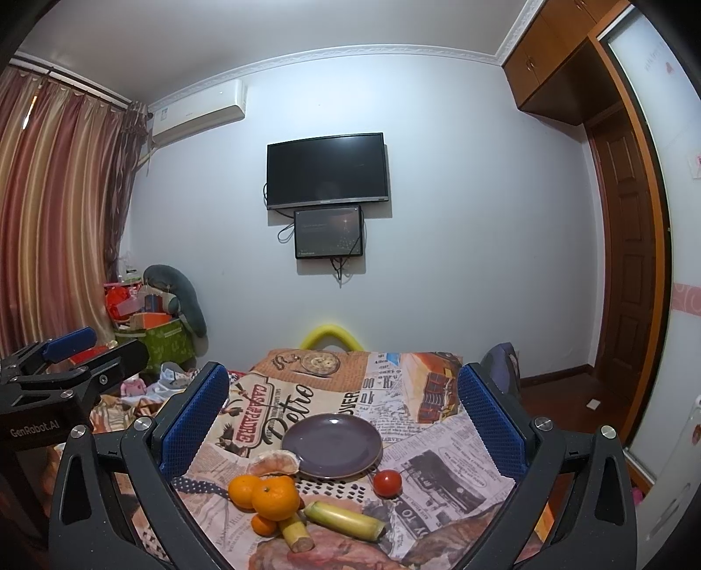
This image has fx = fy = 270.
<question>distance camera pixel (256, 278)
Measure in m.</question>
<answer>1.7 metres</answer>
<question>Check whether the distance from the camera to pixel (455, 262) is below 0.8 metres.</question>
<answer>No</answer>
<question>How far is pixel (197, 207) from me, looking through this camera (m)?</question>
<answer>1.7 metres</answer>
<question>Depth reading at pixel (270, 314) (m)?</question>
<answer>1.7 metres</answer>
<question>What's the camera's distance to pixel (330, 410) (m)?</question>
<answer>0.6 metres</answer>
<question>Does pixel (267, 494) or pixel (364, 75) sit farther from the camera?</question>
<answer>Pixel (364, 75)</answer>
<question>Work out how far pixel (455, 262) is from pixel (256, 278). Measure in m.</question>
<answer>1.2 metres</answer>
